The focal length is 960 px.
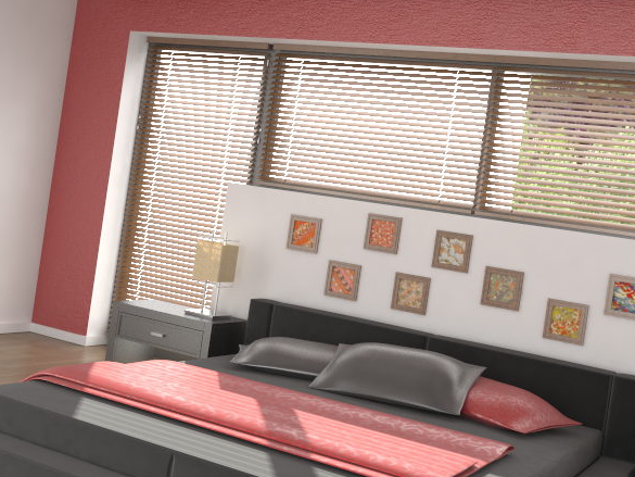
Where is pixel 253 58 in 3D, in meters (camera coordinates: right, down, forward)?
(-0.41, -1.14, 6.05)

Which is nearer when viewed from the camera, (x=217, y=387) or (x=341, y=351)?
(x=217, y=387)

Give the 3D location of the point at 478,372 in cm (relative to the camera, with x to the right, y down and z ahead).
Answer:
(74, 61, 448)

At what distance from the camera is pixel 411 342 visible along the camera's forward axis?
4983 mm

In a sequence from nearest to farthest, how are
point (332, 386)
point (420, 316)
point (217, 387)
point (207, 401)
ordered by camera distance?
point (207, 401) → point (217, 387) → point (332, 386) → point (420, 316)

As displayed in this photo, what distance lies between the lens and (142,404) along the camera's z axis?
355cm

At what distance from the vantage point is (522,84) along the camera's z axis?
17.1 ft

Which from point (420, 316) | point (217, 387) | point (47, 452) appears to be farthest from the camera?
point (420, 316)

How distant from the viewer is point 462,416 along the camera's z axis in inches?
170

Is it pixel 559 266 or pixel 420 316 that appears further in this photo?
pixel 420 316

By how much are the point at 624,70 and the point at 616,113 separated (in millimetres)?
227

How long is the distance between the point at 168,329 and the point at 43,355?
95 centimetres

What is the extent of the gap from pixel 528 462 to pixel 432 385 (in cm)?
71

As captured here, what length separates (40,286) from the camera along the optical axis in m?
6.56

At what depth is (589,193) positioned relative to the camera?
506 cm

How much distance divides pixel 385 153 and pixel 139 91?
1896 millimetres

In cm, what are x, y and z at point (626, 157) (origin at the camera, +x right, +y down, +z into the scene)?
(159, -42, 497)

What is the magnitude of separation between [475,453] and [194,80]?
3532 millimetres

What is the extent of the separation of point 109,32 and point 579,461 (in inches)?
161

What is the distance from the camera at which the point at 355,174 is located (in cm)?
567

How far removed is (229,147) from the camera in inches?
240

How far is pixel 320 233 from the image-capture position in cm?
546
